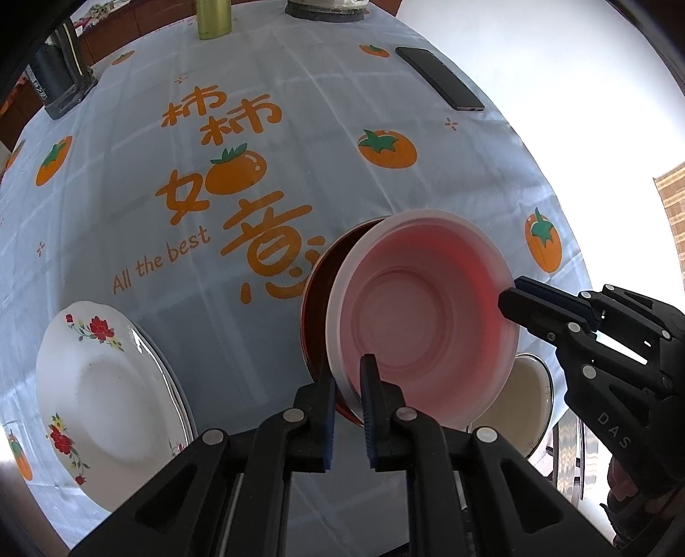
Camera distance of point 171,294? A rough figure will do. 17 centimetres
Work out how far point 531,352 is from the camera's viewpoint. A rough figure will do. 23 centimetres
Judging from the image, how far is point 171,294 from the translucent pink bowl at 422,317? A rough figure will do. 19 centimetres
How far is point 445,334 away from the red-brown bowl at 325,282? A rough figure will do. 9 centimetres
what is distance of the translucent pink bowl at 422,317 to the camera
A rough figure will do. 17 centimetres
